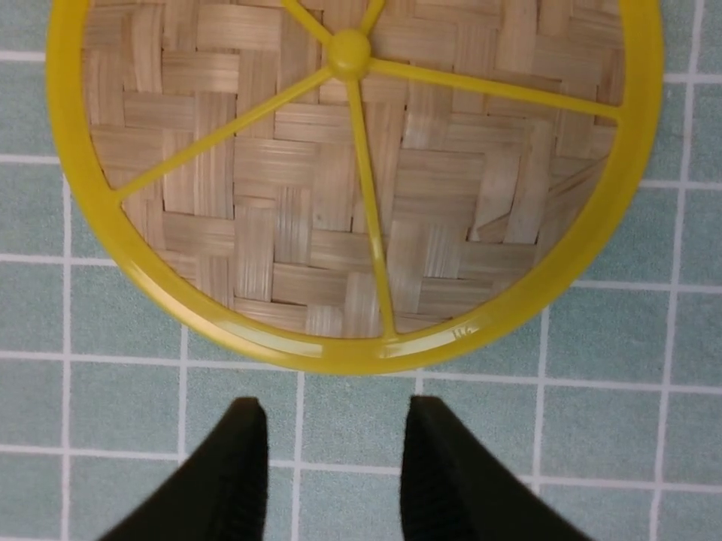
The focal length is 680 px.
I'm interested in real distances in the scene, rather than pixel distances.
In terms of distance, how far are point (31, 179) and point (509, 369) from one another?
0.198m

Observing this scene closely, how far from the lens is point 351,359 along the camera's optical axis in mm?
246

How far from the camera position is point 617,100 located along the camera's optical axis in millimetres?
241

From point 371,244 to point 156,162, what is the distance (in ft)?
0.265

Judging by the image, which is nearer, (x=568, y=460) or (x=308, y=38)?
(x=308, y=38)

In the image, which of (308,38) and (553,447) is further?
(553,447)

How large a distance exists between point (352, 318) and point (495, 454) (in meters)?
0.081

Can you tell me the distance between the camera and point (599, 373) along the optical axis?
0.873 ft

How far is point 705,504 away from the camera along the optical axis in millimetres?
271

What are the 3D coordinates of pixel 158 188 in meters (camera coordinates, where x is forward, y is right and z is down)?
(0.236, -0.071, -0.029)

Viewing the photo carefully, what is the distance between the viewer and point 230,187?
9.20 inches

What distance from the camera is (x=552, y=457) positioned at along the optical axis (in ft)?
0.880

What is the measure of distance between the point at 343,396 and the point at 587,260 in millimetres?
103

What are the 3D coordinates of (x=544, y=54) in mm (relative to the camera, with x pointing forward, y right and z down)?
(234, 61, -73)

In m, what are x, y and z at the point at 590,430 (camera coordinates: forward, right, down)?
(0.268, 0.088, 0.062)

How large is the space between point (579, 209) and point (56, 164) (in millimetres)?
194

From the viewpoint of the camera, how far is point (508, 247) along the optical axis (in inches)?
9.47

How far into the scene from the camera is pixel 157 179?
9.26 inches

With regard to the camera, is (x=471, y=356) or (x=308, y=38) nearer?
(x=308, y=38)

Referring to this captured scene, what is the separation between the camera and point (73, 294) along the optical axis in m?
0.259

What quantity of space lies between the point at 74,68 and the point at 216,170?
2.46 inches
